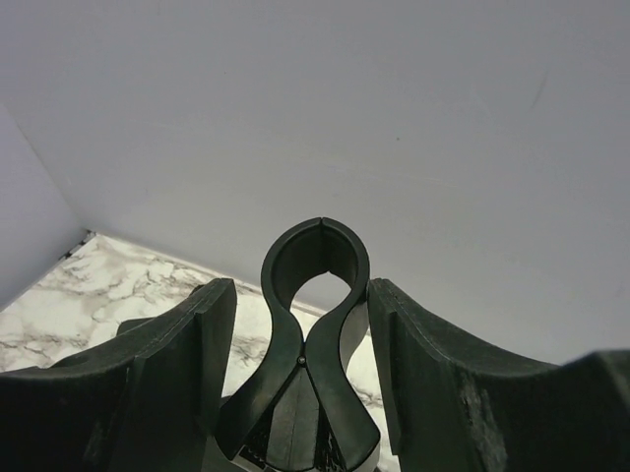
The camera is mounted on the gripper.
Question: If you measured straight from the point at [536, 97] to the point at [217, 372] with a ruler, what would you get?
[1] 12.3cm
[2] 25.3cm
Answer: [2] 25.3cm

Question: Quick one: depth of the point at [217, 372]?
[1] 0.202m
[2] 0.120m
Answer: [2] 0.120m

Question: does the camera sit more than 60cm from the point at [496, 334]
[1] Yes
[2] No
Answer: [2] No

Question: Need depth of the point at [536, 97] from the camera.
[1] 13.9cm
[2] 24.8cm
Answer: [2] 24.8cm

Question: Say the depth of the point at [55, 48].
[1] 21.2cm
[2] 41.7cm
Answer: [2] 41.7cm

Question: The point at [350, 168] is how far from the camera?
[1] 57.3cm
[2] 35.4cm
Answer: [2] 35.4cm

